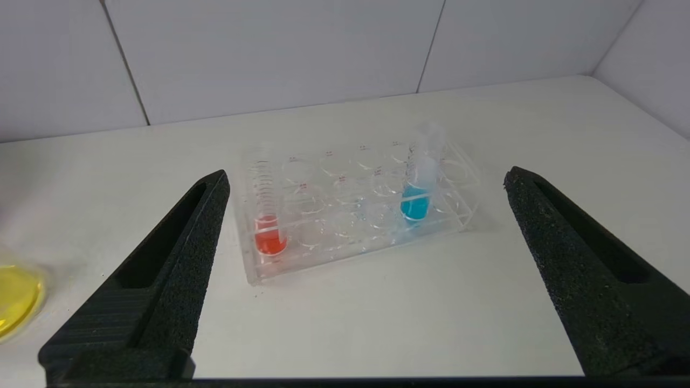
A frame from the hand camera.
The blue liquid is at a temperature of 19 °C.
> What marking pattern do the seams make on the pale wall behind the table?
Thin dark lines
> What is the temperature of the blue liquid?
19 °C
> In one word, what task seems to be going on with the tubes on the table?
Sorting
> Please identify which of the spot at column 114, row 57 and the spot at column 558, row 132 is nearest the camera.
spot at column 114, row 57
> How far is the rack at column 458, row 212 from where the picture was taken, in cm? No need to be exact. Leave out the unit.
42
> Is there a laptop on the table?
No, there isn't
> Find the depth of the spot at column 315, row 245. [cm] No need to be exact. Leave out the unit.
36
